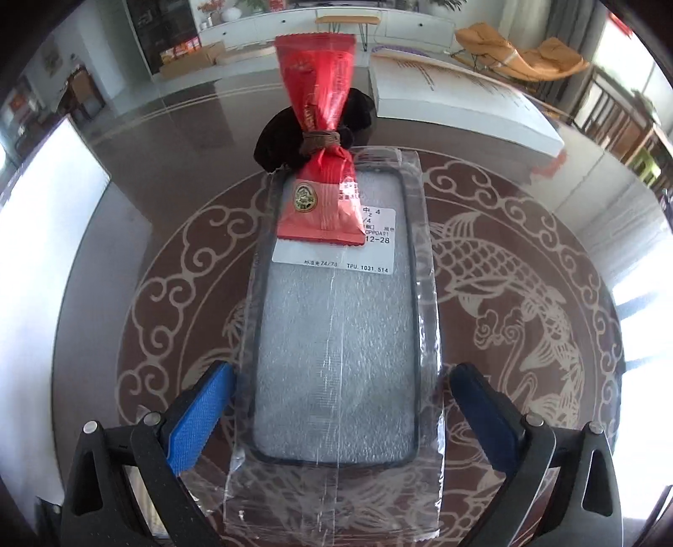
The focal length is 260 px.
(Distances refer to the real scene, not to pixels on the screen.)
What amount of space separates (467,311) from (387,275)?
1.93 inches

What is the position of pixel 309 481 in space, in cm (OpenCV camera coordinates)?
(-1.4, 9.0, 9.6)

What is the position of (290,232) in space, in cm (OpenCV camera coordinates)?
(-2.5, -2.7, 12.4)

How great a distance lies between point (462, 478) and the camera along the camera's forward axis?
0.304 ft

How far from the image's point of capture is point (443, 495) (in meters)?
0.090

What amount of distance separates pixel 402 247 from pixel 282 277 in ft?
0.197

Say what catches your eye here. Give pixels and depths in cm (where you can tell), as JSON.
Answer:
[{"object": "black scrunchie", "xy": [273, 142], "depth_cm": 14.0}, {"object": "clear plastic sleeve", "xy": [336, 336]}, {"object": "red snack packet", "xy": [321, 88], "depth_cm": 11.9}, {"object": "white flat box", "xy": [459, 109], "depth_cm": 17.1}, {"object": "white label", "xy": [336, 257], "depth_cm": 12.3}]

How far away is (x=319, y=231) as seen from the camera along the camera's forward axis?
0.123 metres

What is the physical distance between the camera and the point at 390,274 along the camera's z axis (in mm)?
120

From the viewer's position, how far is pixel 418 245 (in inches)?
4.96

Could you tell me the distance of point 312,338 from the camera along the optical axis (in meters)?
0.110

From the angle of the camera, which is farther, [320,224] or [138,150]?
[138,150]

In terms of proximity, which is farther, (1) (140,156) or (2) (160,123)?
(2) (160,123)

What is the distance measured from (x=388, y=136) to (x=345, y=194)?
0.325ft

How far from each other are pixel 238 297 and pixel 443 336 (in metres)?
0.107

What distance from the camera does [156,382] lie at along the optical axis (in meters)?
0.111

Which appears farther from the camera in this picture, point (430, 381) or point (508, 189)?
point (508, 189)

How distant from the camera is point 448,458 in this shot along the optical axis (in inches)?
3.86
